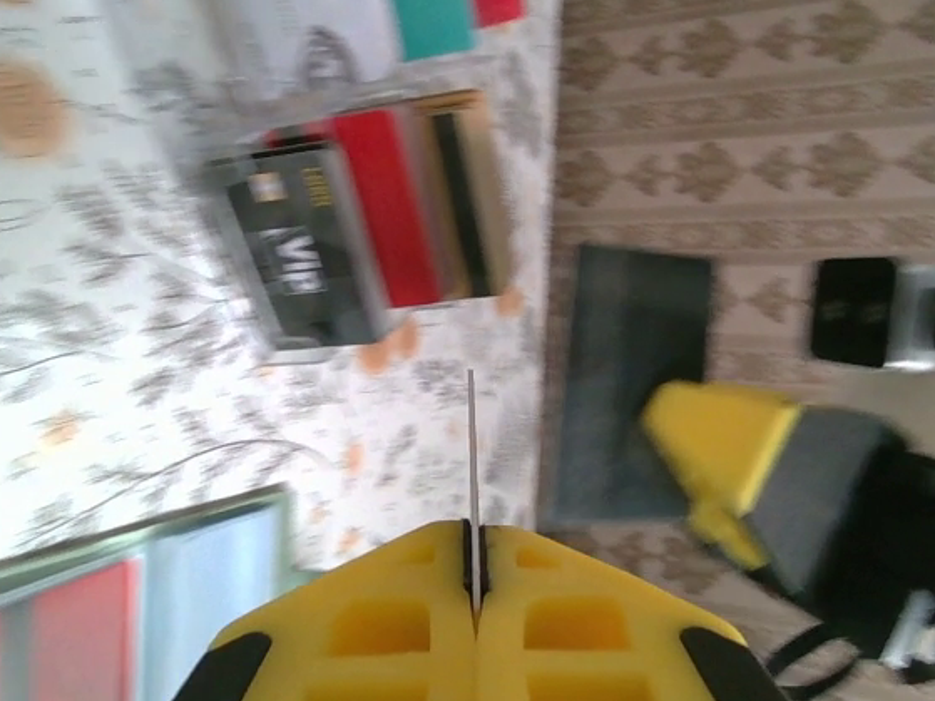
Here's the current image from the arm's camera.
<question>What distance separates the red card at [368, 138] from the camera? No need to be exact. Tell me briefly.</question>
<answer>I'd say 248 mm.</answer>
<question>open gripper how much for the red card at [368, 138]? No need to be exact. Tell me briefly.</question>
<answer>Around 23 mm across.</answer>
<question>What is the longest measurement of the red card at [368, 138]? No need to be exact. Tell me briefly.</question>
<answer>I make the red card at [368, 138] about 84 mm.</answer>
